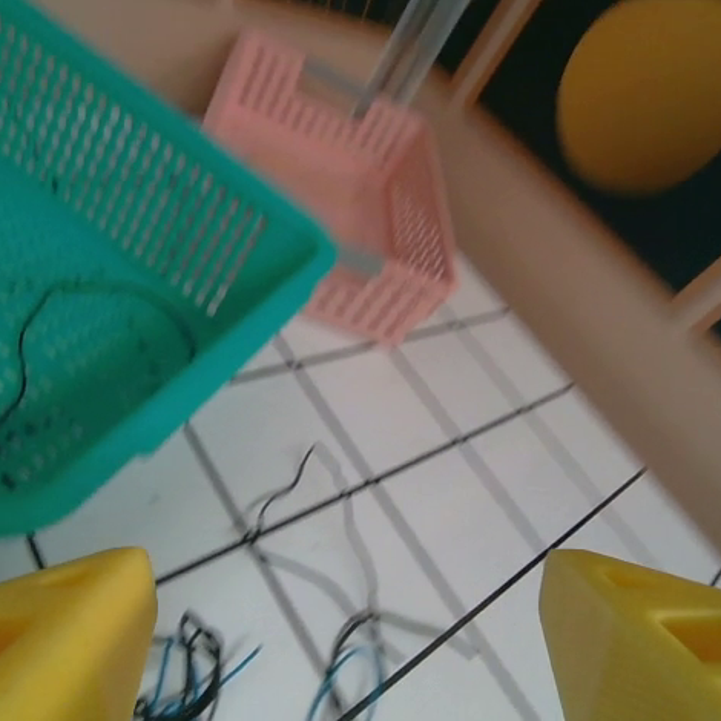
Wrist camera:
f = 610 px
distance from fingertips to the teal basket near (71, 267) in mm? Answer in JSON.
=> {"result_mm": 357}
